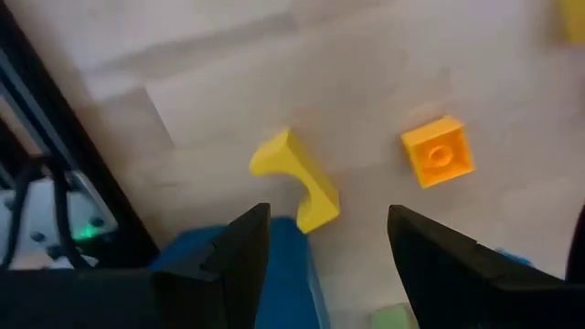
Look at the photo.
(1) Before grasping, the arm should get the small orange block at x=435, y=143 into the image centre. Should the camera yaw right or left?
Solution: Right
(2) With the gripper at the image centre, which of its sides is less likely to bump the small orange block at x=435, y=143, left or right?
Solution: Left
